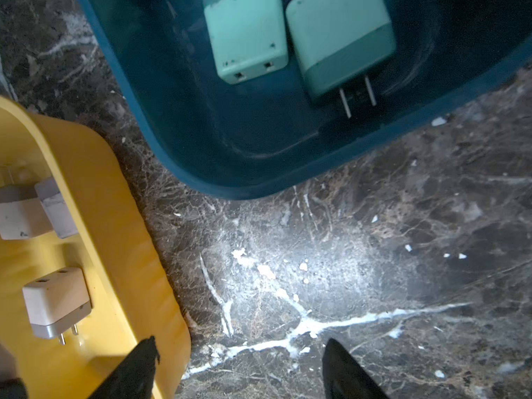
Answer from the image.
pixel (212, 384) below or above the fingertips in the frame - below
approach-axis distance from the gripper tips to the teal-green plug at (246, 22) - 8.6 centimeters
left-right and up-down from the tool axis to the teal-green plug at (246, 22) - 0.3 centimeters to the right, 11.5 centimeters up
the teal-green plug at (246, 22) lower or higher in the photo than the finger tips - higher
